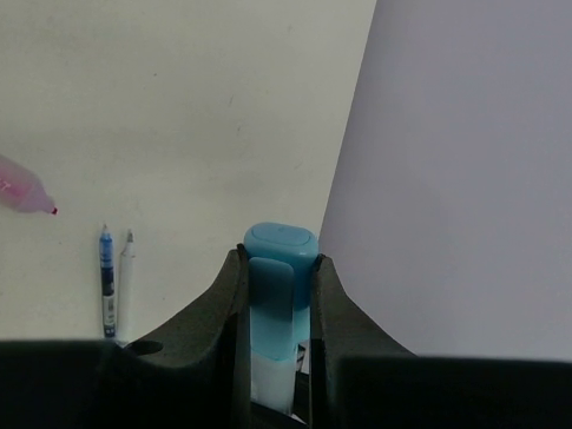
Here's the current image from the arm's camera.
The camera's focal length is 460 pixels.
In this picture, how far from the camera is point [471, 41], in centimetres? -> 65.2cm
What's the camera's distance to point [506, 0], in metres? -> 0.624m
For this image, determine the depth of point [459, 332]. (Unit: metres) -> 0.703m
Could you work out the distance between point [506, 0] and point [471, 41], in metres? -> 0.069m
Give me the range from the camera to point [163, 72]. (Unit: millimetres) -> 388mm
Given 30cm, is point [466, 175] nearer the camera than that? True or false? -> false
